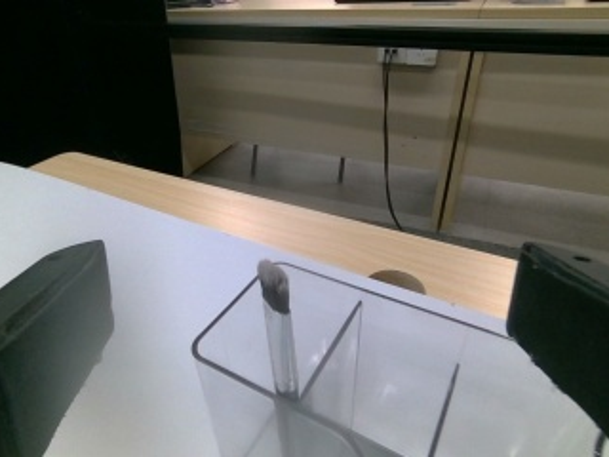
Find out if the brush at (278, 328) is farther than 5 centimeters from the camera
Yes.
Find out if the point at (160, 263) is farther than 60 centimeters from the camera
No.
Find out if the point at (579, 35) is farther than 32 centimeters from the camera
Yes.
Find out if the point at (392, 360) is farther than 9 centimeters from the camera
Yes.
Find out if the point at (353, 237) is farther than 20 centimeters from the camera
Yes.
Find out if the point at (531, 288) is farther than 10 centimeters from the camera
No.
